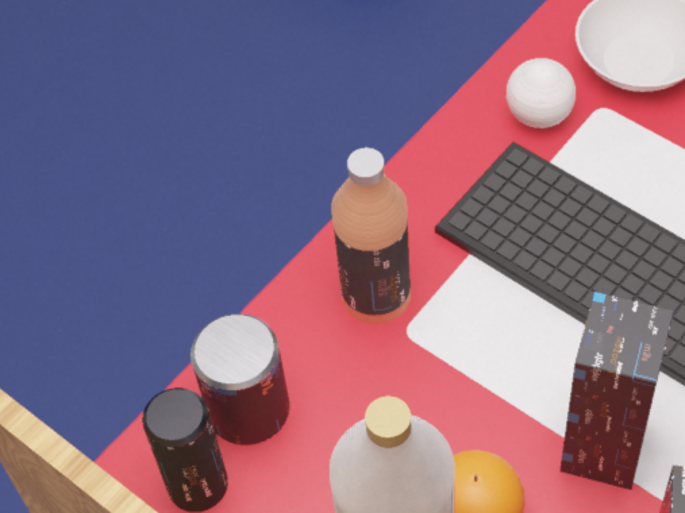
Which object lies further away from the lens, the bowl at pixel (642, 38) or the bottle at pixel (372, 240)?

The bowl

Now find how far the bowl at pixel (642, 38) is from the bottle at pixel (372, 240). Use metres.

0.46 m

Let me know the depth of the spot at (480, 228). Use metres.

1.40 m

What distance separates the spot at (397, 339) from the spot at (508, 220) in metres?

0.16 m

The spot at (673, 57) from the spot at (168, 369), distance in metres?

1.10 m

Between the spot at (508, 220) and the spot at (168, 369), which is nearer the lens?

The spot at (508, 220)

